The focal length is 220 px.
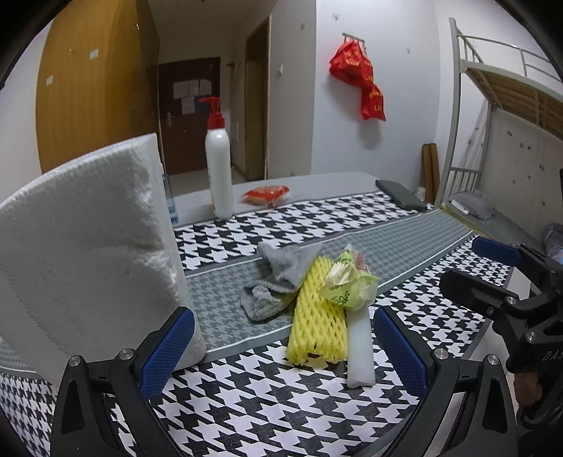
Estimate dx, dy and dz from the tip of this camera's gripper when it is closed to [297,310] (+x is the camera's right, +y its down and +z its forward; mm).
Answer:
(12, 19, 39)

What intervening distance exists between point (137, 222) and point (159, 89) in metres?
3.936

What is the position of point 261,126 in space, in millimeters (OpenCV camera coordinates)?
(-274, -1536, 2496)

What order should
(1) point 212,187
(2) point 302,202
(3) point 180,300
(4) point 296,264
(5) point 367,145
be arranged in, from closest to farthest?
(3) point 180,300 < (4) point 296,264 < (1) point 212,187 < (2) point 302,202 < (5) point 367,145

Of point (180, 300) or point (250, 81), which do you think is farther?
point (250, 81)

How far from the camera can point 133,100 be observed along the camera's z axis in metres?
1.260

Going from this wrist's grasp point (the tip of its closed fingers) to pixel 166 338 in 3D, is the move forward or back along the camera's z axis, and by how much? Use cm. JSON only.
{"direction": "back", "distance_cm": 5.5}

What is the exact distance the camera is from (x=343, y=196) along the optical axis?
0.448 meters

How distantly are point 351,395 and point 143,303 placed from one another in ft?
0.508

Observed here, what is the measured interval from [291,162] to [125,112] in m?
1.434

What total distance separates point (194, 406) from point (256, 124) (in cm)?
289.3

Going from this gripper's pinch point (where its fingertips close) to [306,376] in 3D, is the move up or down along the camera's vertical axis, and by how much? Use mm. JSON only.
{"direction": "down", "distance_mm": 68}

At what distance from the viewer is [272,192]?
1.281ft

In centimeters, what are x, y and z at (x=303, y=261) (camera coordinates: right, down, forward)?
(2.0, 1.6, 21.1)

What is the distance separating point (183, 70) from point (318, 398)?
160.15 inches

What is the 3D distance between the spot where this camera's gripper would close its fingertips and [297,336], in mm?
38

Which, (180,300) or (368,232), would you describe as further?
(368,232)

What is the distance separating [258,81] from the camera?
211.8 centimetres

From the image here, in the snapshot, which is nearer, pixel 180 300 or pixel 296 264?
pixel 180 300

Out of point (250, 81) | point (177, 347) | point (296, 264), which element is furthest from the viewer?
point (250, 81)

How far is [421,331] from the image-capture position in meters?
0.171

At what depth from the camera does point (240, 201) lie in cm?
41.1

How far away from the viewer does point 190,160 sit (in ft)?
10.909

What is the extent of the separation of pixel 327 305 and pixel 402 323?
89 millimetres

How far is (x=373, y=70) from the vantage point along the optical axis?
1.113m

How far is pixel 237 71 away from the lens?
2.320 metres

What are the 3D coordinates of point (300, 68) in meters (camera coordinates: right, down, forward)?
(0.122, -1.233, 1.135)
